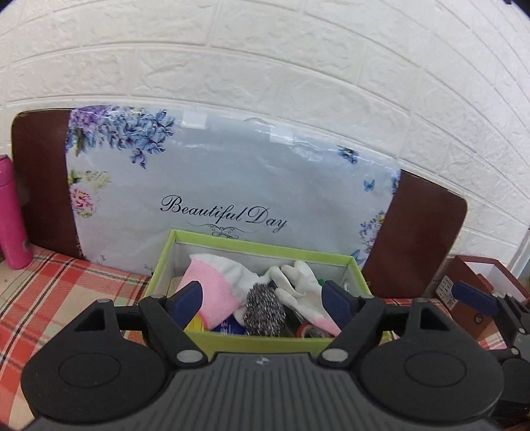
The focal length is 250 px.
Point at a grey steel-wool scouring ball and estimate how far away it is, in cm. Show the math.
Location: (264, 311)
Edge pixels: (244, 310), (284, 310)
Apparent size = 284 - 244 = 40 px
True size ≈ 4.4 cm
Depth = focal length × true size / apparent size = 250 × 4.4 / 40 = 27.5 cm
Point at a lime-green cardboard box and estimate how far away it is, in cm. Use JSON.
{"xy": [265, 339], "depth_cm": 21.5}
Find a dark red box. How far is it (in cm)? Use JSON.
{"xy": [461, 316], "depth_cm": 36.7}
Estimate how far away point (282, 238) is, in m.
0.35
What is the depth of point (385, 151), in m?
0.32
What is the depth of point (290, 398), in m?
0.05
